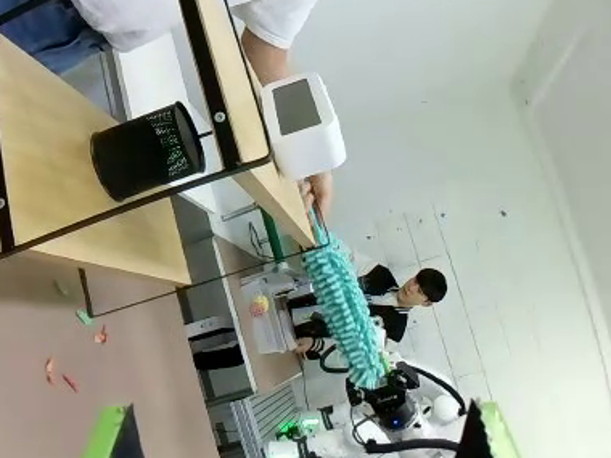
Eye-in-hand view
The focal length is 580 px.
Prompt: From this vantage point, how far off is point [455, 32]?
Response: Point [455, 32] sits about 114.6 in away.

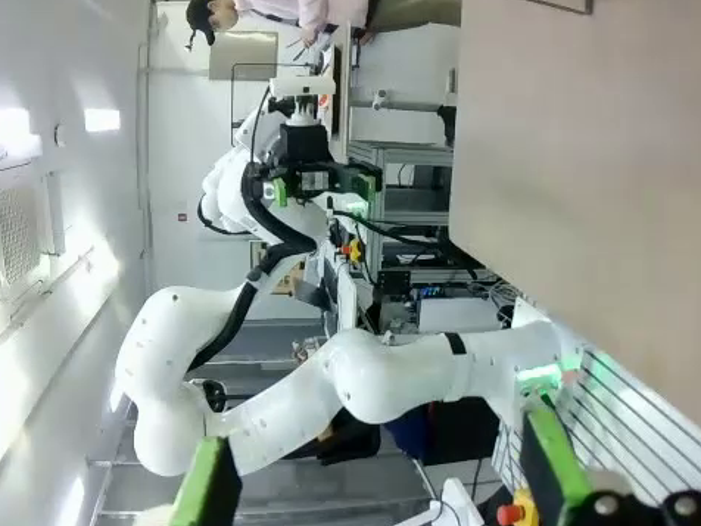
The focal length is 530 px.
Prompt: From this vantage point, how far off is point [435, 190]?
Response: Point [435, 190] sits about 101.7 in away.

